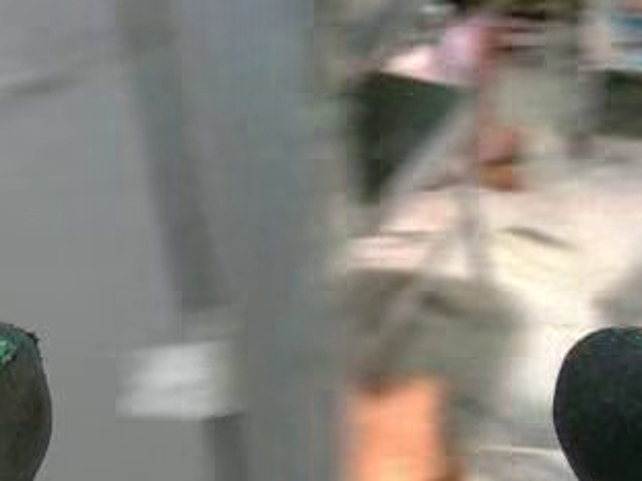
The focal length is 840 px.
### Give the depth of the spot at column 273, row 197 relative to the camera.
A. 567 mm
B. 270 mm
B

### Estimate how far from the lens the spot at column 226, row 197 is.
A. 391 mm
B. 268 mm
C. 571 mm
B

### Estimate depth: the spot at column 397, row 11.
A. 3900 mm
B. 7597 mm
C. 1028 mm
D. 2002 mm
C

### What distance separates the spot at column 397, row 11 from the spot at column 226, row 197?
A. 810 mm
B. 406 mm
A

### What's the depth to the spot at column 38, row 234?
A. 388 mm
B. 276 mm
B

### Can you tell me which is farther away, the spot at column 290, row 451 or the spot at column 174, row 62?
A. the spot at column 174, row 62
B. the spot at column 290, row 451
B

